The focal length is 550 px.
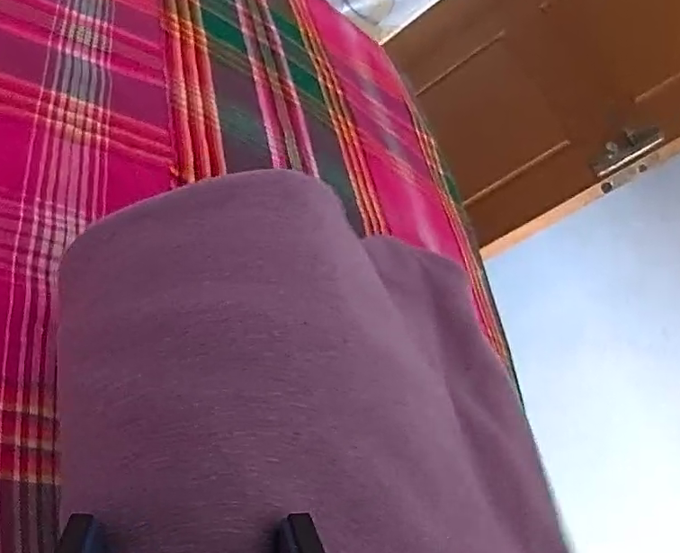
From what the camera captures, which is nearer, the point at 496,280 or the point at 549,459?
the point at 549,459

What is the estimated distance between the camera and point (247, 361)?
0.133 m

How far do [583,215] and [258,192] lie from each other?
142.9 cm

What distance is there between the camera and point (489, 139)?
1350 millimetres

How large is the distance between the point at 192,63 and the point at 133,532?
0.254 m

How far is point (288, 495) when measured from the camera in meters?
0.120

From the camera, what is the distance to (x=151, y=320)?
13.3 centimetres

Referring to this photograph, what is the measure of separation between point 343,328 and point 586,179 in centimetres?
110.2

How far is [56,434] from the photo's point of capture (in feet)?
0.432

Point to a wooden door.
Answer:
(648, 65)

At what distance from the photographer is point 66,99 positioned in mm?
200

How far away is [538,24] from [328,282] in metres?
1.545

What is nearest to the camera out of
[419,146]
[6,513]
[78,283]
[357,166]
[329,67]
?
[6,513]

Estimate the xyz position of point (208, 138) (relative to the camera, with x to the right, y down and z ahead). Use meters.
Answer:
(-0.060, -0.068, 0.258)

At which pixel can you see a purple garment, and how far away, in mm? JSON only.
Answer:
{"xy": [245, 379], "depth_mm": 130}

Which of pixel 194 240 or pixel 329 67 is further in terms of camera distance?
pixel 329 67

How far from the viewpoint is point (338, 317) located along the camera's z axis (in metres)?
0.154

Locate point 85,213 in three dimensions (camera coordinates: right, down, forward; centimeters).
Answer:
(-8.7, -2.4, 17.9)

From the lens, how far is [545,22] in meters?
1.372
